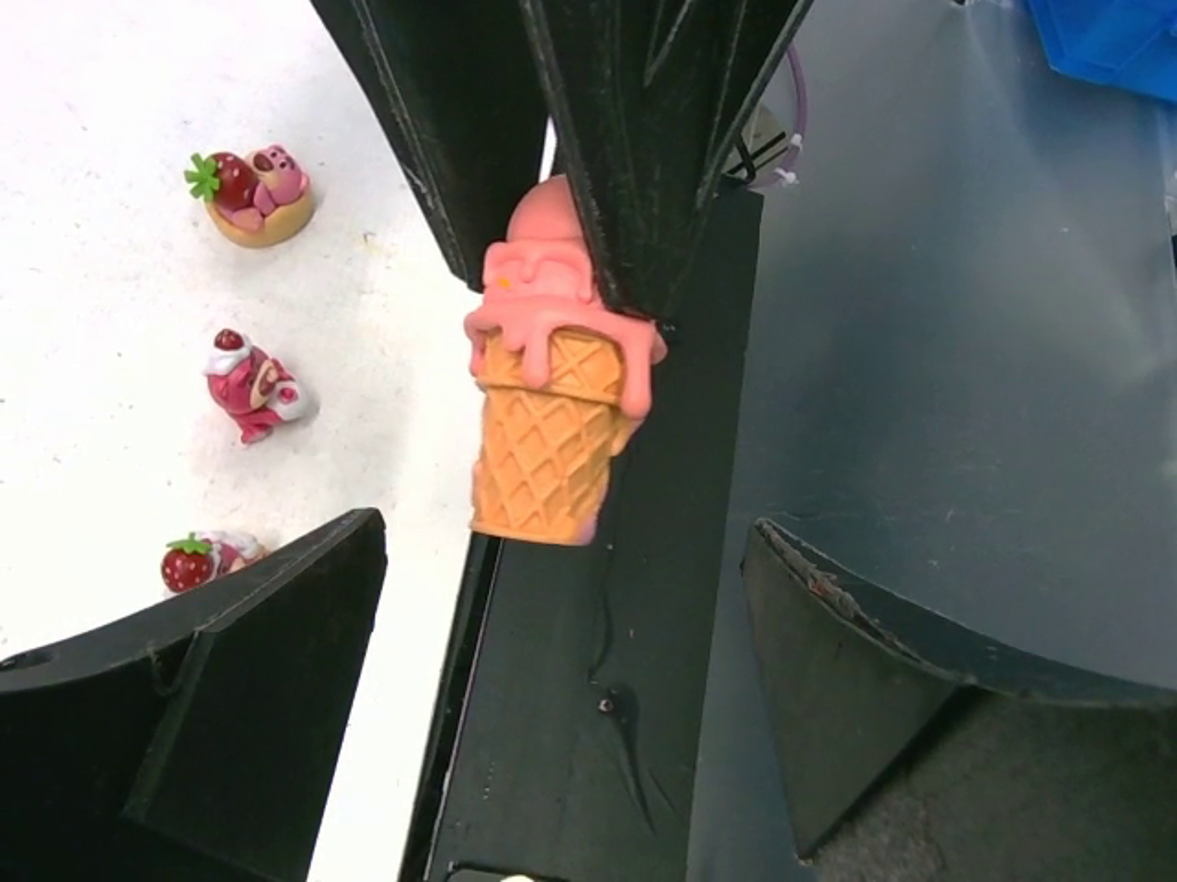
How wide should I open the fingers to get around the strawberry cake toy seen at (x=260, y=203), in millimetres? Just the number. 60
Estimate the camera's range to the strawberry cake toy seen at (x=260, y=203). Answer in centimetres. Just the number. 42.3
